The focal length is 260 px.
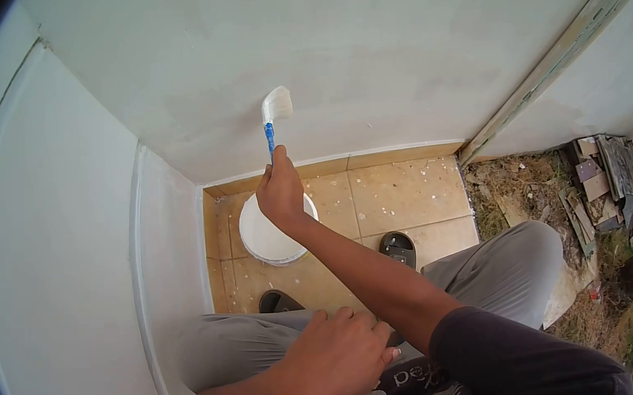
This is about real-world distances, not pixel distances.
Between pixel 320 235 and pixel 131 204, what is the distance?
0.376 metres

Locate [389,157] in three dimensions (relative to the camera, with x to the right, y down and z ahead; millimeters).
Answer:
(228, -128, 780)

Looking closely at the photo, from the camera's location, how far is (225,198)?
805mm

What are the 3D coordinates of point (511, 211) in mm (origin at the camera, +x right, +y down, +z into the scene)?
(820, 49, 851)

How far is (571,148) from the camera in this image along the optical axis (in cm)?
94.3

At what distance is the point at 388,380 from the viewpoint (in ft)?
0.916

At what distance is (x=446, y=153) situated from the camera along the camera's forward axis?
792mm

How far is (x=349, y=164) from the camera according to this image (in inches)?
31.22

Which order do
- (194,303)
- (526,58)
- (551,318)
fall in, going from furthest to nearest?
(551,318) → (194,303) → (526,58)

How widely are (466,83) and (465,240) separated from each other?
0.499 m

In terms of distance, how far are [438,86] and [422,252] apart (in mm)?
485

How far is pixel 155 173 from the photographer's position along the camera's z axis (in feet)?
1.635

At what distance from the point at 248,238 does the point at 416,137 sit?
1.783ft

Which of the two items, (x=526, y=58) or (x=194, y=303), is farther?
(x=194, y=303)

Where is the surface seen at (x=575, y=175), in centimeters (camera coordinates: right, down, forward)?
(143.2, -15.5, 86.7)

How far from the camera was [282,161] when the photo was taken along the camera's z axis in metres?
0.402

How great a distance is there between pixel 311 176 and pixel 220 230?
337mm

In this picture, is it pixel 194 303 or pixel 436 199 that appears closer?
pixel 194 303

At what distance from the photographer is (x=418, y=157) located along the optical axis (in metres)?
0.794

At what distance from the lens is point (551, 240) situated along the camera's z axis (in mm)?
309

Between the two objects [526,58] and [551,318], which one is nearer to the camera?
[526,58]

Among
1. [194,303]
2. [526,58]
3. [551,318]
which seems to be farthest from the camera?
[551,318]

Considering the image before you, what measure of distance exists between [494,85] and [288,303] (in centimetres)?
77.1
